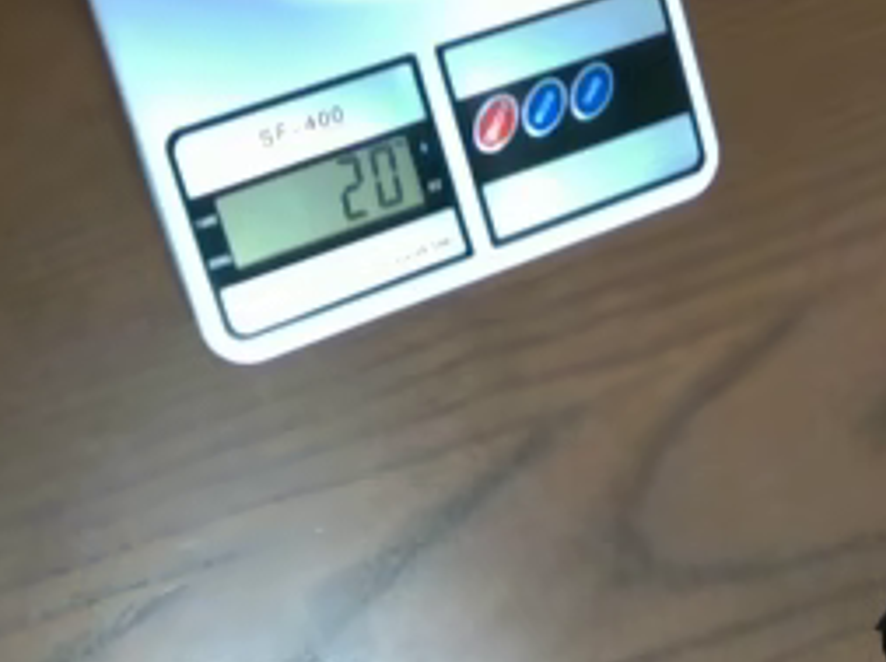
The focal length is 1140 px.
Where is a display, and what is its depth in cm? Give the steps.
Location: (355, 187)
Opposite edges: (227, 233), (415, 168)
Span in the image = √((415 − 227)² + (233 − 168)²) = 199 px
Physical span ≈ 5.1 cm
Depth = focal length × physical span / span in the image = 1140 × 5.1 / 199 = 29.2 cm
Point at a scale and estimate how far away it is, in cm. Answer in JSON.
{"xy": [411, 82], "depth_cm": 29.5}
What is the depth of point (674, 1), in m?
0.313
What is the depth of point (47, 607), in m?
0.285
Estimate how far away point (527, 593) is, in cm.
31.4
